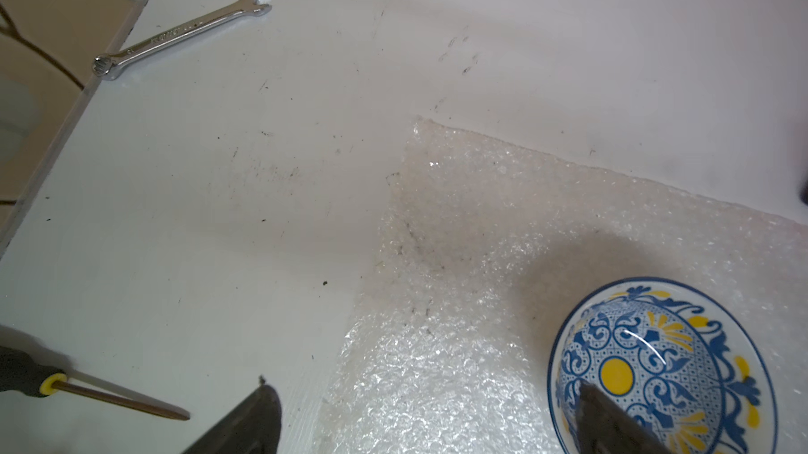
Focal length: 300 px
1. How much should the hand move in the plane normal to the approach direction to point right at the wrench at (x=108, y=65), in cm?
29.0 centimetres left, 9.2 centimetres up
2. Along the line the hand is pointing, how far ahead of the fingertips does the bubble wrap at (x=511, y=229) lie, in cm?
approx. 14.9 centimetres
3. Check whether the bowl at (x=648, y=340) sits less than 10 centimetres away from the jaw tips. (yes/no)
no
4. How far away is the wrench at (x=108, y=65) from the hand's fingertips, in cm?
approx. 39.1 centimetres
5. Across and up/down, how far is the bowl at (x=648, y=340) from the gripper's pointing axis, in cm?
15.4 centimetres right, 6.9 centimetres down
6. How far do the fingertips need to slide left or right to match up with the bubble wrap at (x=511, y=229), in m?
0.066 metres right
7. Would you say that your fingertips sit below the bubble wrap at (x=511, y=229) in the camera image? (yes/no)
yes
